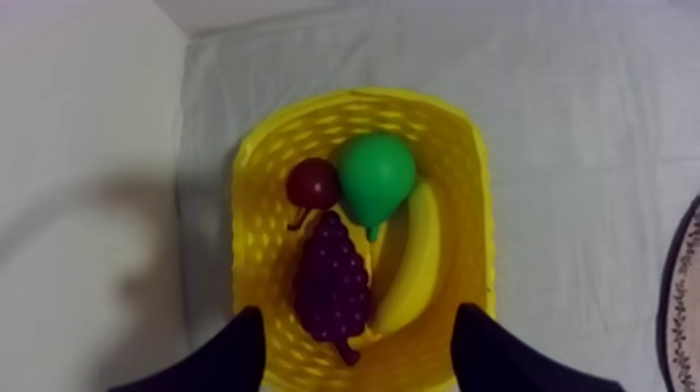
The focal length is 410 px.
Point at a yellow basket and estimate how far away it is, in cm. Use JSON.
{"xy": [404, 364], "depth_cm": 29.5}
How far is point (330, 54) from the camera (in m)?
0.426
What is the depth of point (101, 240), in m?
0.298
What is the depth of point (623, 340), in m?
0.341
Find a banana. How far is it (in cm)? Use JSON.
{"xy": [404, 302], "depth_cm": 32.4}
